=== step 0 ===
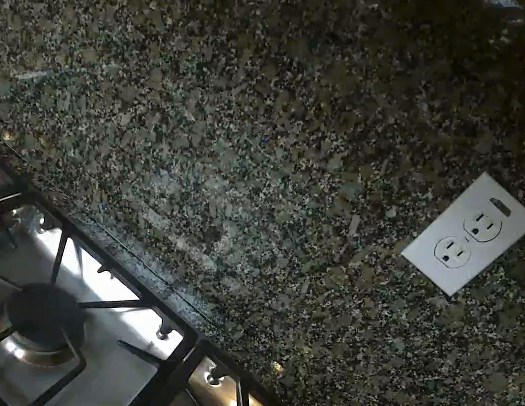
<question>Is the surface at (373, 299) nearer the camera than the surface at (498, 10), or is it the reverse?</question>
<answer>The surface at (498, 10).</answer>
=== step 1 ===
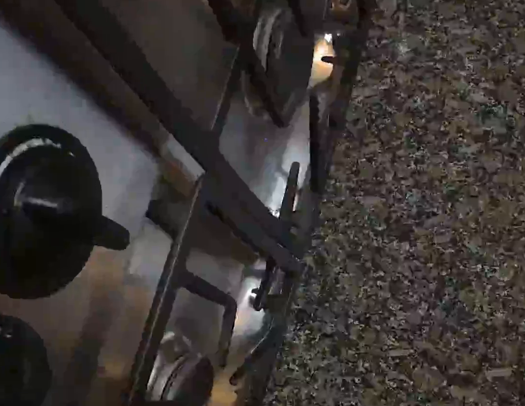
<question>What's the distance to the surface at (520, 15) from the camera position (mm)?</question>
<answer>576 millimeters.</answer>
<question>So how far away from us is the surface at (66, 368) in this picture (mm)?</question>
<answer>199 millimeters.</answer>
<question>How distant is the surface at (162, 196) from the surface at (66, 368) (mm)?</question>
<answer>103 millimeters.</answer>
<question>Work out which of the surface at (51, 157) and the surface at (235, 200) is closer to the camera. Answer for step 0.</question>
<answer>The surface at (235, 200).</answer>
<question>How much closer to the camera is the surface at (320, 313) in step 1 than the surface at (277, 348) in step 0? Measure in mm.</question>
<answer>84 millimeters.</answer>
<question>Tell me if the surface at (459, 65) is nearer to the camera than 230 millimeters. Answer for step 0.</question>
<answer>No.</answer>
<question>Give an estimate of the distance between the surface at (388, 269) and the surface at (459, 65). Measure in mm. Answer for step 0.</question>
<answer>207 millimeters.</answer>
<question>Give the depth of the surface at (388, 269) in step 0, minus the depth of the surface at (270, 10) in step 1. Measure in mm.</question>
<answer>175 millimeters.</answer>
